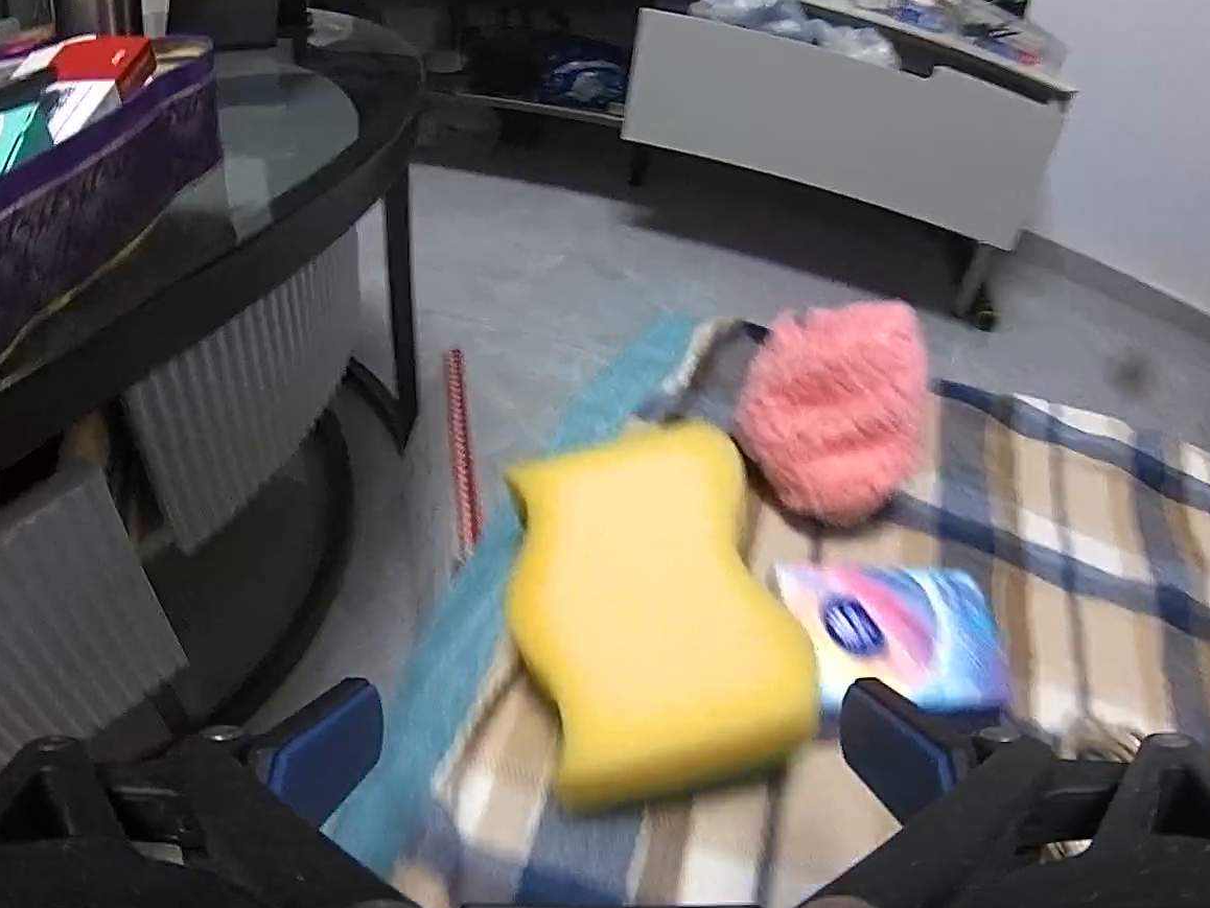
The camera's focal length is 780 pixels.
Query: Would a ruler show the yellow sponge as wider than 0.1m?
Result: no
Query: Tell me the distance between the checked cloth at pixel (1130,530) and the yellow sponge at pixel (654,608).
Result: 0.266m
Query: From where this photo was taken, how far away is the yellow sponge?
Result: 0.201m
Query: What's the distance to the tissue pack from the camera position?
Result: 0.226m
